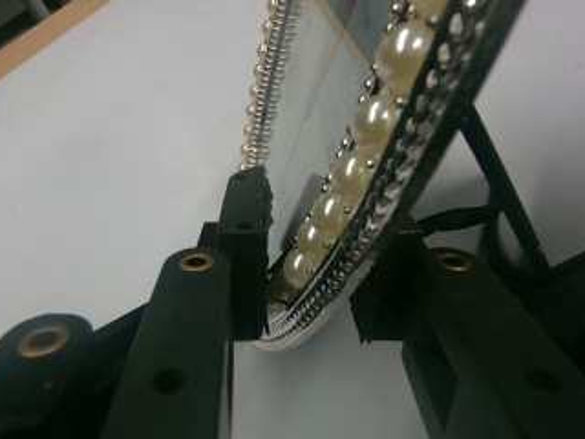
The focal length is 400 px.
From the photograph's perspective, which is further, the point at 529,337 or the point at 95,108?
the point at 95,108

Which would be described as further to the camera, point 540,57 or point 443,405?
point 540,57

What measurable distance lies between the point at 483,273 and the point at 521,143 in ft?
0.470

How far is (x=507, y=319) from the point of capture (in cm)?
6.6

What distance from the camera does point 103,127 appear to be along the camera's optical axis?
0.804 feet

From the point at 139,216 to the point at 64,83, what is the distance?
15.9 cm

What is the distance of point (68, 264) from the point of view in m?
0.184

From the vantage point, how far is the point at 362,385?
0.450ft

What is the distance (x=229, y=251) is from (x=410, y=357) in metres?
0.045

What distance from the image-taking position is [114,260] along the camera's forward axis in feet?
0.599

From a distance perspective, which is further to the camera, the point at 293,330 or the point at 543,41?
the point at 543,41

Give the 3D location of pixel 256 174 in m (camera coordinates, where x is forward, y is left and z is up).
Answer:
(0.115, 0.011, 0.013)

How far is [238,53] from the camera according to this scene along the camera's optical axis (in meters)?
0.276

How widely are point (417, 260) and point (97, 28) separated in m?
0.355

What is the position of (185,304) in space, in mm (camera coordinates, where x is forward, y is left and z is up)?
(67, 18, -15)

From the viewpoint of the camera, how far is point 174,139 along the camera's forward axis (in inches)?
8.99

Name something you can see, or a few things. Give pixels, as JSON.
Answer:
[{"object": "pearl-rimmed mirror", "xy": [320, 128]}]

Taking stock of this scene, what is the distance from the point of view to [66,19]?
374 mm
